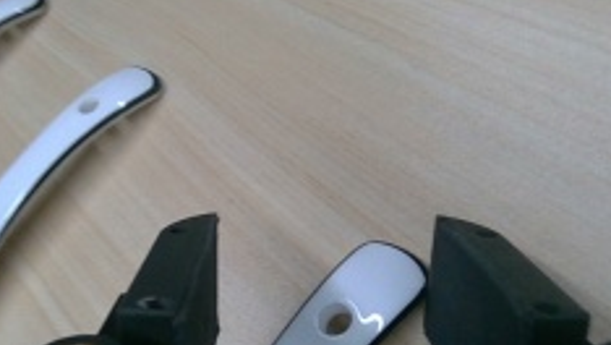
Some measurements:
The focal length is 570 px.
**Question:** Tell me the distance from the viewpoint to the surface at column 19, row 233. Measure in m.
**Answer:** approx. 0.159 meters

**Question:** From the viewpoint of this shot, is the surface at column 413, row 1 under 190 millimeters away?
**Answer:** yes

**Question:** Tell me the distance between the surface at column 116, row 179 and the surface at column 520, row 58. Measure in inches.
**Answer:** approx. 4.2 inches

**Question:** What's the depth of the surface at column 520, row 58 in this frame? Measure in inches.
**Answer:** approx. 5.1 inches

